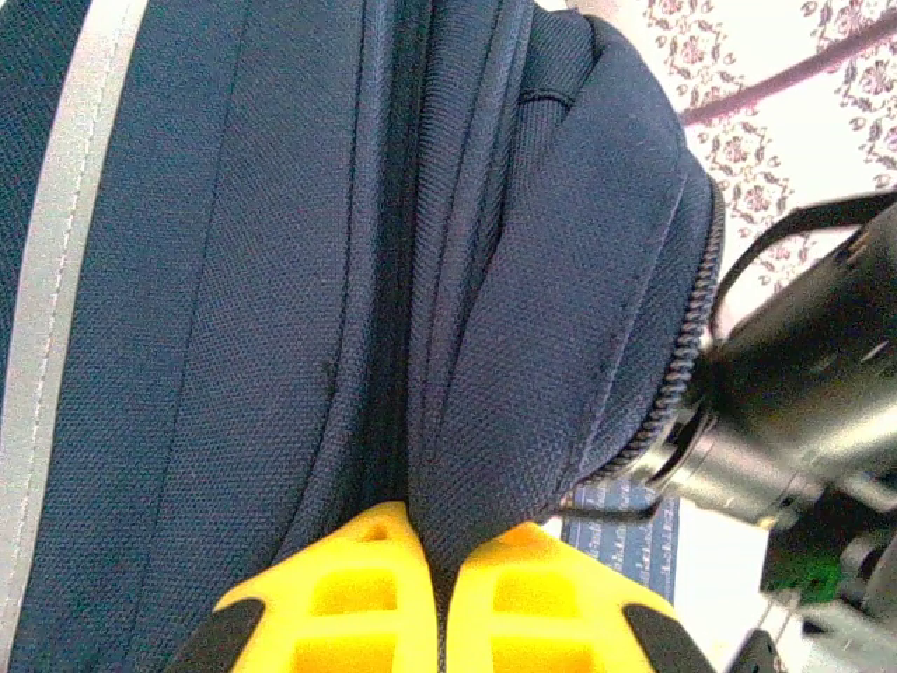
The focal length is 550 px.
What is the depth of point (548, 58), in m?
0.086
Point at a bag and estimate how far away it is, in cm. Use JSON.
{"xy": [402, 244], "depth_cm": 9.0}
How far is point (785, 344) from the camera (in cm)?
14.1
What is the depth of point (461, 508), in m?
0.072
